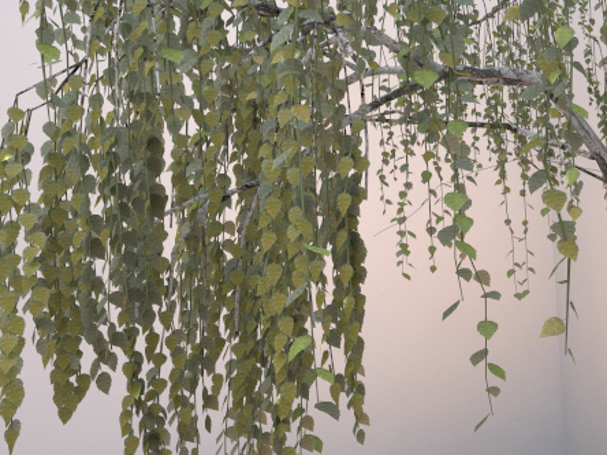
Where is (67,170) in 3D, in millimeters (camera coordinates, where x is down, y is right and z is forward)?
(-67, -255, 1560)

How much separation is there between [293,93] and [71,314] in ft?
1.27

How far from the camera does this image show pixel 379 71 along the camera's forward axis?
207 cm

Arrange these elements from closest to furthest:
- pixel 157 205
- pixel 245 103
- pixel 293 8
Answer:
pixel 157 205 < pixel 293 8 < pixel 245 103

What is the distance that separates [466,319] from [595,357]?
56cm

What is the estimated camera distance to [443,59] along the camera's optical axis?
5.71ft

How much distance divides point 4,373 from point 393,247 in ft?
10.00

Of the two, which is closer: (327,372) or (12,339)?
(327,372)

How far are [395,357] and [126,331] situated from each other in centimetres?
285

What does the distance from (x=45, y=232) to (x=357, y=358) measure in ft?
1.37

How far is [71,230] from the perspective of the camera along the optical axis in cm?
171

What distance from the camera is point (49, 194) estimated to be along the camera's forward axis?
5.24ft

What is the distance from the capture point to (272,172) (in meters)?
1.45

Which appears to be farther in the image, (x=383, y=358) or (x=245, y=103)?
(x=383, y=358)

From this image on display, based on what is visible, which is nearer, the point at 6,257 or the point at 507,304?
the point at 6,257

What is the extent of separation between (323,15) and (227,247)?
361 millimetres

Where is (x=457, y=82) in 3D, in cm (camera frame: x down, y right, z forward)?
(-21, 20, 169)

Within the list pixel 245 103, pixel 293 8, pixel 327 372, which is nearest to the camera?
pixel 327 372

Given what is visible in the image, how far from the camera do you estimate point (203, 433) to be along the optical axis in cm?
437

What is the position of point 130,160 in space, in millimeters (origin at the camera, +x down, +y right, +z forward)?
(-77, -184, 1502)

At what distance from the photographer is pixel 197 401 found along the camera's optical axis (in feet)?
14.3

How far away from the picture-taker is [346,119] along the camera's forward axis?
1.76 metres

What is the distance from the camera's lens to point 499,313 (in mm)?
4526
